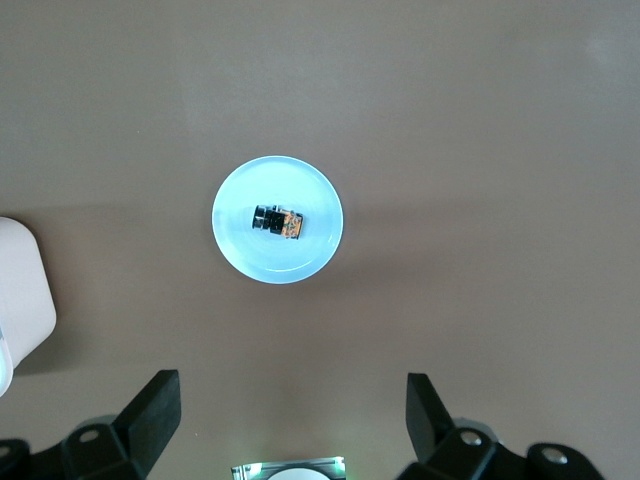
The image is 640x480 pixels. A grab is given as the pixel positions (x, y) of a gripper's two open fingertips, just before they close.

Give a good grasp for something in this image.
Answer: [[318, 237], [342, 247]]

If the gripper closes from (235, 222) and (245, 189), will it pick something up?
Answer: No

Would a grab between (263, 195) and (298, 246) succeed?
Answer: Yes

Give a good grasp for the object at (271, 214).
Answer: [[274, 237], [282, 201]]

